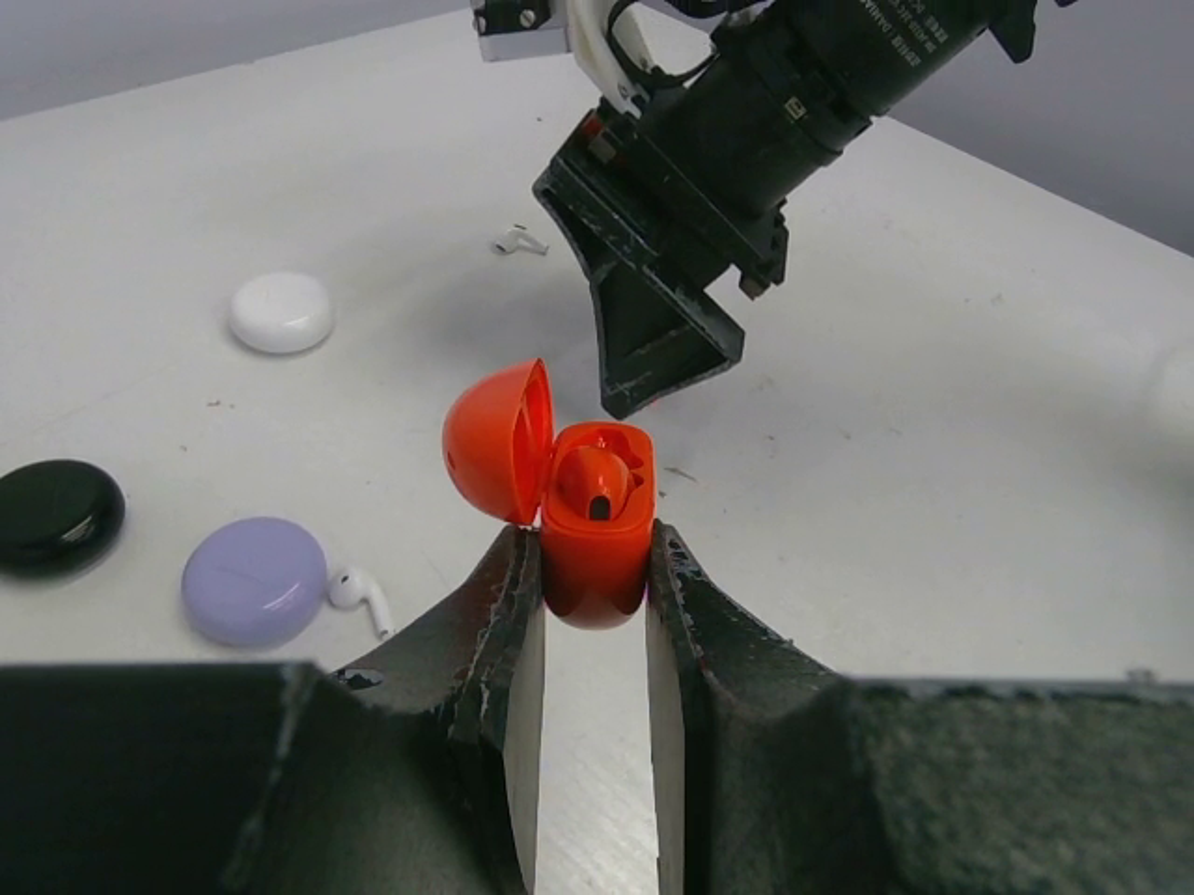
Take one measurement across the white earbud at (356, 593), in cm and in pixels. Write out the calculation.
Real span ≈ 2.7 cm
Edge pixels: (332, 576), (390, 617)
Span in the image = sqrt((390 - 332)^2 + (617 - 576)^2) = 71 px
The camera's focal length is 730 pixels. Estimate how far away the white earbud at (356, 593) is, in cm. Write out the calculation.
Distance = focal length * real span / span in the image = 730 * 2.7 / 71 = 27.8 cm
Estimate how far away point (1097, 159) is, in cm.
61.0
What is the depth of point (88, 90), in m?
0.495
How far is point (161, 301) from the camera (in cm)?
36.8
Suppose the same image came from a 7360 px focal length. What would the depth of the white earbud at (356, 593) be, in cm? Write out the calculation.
Distance = focal length * real span / span in the image = 7360 * 2.7 / 71 = 279.9 cm
